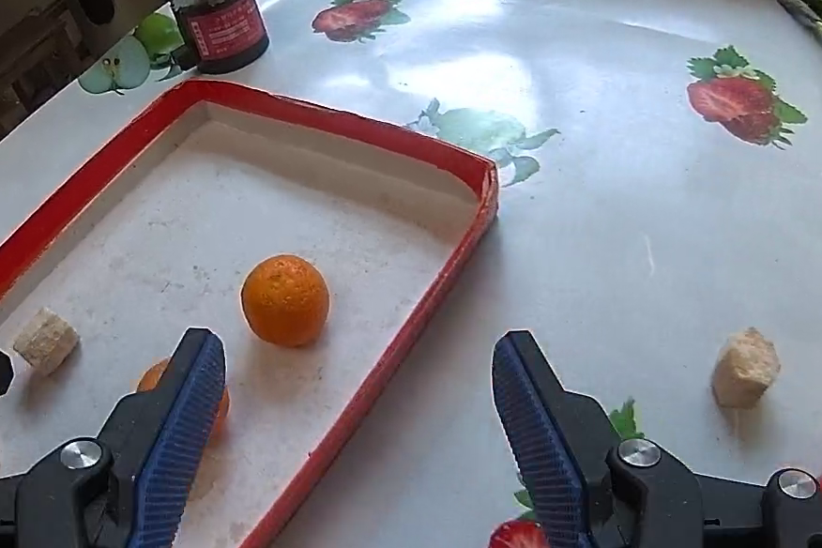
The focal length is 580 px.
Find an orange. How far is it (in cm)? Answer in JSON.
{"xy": [284, 297], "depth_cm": 21.2}
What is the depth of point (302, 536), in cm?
17.3
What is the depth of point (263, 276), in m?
0.22
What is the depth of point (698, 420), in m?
0.17
